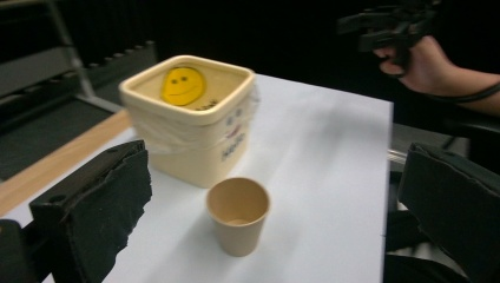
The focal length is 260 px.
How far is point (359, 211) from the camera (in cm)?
38.1
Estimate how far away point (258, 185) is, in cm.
31.5
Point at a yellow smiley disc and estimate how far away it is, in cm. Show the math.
Location: (183, 86)
Opposite edges: (162, 86), (205, 86)
Size in pixels = 205 - 162 = 43 px
Physical size ≈ 7.8 cm
Depth = focal length * physical size / size in pixels = 260 * 7.8 / 43 = 47.2 cm
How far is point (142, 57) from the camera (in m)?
2.433
